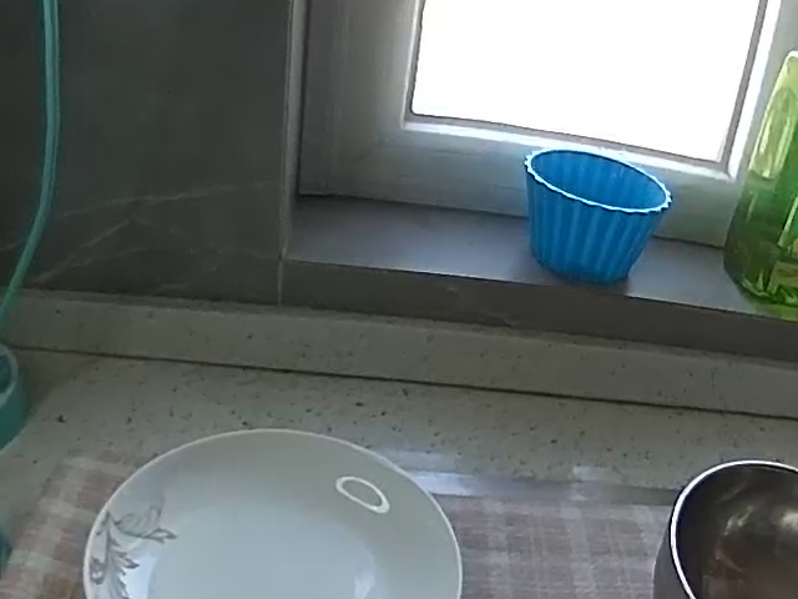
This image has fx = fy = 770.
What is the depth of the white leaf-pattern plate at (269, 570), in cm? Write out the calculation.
Actual span ≈ 18.0 cm
Edge pixels: (84, 575), (460, 575)
Span in the image = 460 - 84 = 376 px
Depth = focal length * actual span / span in the image = 770 * 18.0 / 376 = 36.9 cm
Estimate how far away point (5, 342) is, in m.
0.556
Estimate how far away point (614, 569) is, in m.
0.400
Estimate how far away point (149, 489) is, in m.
0.392
